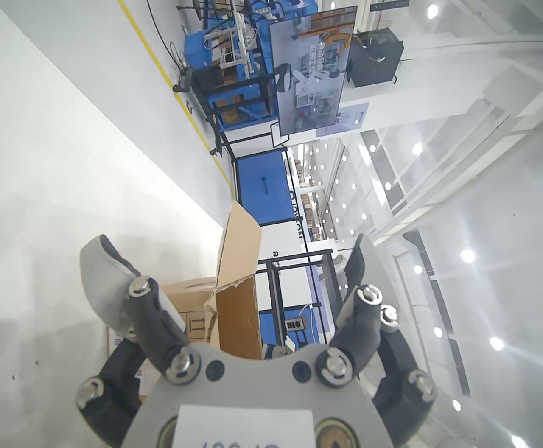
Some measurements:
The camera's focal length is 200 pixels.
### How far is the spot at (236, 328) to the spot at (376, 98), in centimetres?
About 404.1 centimetres.

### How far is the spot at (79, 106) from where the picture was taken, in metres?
About 0.272 metres.

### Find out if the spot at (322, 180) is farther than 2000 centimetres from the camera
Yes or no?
No.

